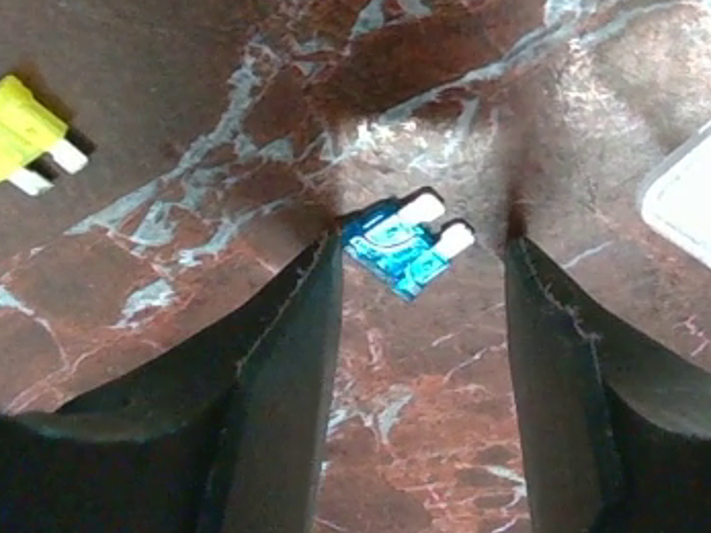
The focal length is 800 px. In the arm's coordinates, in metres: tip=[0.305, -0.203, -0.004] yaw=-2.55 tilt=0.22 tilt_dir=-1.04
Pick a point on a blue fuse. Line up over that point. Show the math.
Blue fuse: at (390, 238)
Going straight down, the gripper lands at: (393, 244)
Offset right in the picture ≈ -0.001 m
Offset up in the picture ≈ 0.003 m
Picture right, in the arm's axes = (cos(yaw), sin(yaw)) = (cos(-2.55), sin(-2.55)) = (-0.830, -0.558)
Picture up, in the arm's axes = (-sin(yaw), cos(yaw)) = (0.558, -0.830)
Move = offset right × picture right + offset up × picture up = -0.001 × (-0.830, -0.558) + 0.003 × (0.558, -0.830) = (0.003, -0.002) m
New position = tip + move = (0.305, -0.203) + (0.003, -0.002) = (0.308, -0.205) m
Length of the move = √(0.003² + (-0.002)²) = 0.004 m
Lined up already (within 0.02 m)? 0.004 < 0.02, so yes
